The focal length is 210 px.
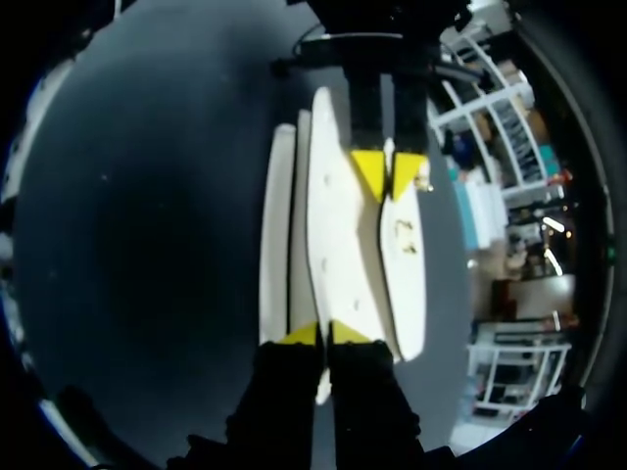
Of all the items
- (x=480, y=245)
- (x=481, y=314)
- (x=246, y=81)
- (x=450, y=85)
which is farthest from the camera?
(x=481, y=314)

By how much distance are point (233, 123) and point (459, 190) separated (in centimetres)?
171.4

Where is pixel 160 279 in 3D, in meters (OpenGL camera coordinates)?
(-0.101, -0.022, -0.098)

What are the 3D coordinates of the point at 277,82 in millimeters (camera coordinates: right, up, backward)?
(-48, 168, -166)

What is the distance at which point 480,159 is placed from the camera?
2.035 metres

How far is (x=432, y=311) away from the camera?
0.884 feet

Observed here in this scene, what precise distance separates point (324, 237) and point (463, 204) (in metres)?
1.690

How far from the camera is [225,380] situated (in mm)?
110

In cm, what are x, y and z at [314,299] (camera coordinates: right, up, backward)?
(-0.4, -2.9, -10.6)

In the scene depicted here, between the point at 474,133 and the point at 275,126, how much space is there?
9.547 ft

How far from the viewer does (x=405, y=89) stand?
0.097 meters

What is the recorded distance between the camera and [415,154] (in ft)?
0.387

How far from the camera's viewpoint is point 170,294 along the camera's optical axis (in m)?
0.101

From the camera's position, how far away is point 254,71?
15.1 centimetres

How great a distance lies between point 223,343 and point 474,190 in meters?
1.739

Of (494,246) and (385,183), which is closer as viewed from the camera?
(385,183)

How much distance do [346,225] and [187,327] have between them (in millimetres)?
123

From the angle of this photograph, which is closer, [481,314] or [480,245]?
[480,245]

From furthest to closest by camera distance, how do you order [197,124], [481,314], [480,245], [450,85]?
[481,314], [450,85], [480,245], [197,124]

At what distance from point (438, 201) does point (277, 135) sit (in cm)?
30.2

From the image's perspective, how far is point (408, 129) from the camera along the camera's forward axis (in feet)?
0.363

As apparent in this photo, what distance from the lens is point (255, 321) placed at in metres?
0.131

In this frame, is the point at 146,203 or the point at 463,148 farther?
the point at 463,148
